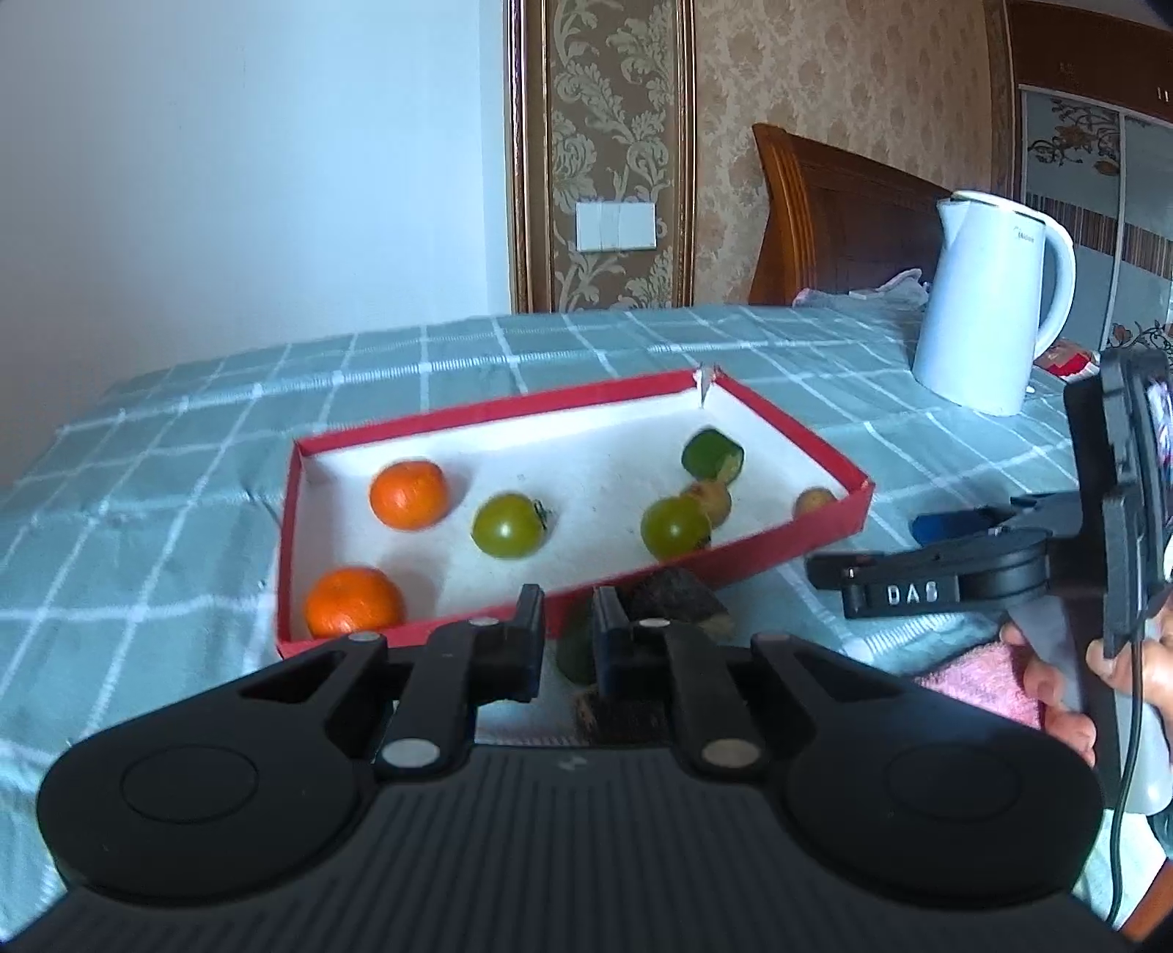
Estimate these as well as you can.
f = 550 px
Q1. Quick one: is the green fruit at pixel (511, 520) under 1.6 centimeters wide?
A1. No.

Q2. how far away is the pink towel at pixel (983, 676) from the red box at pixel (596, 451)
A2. 28.0 centimeters.

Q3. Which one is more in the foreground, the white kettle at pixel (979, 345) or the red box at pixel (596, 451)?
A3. The red box.

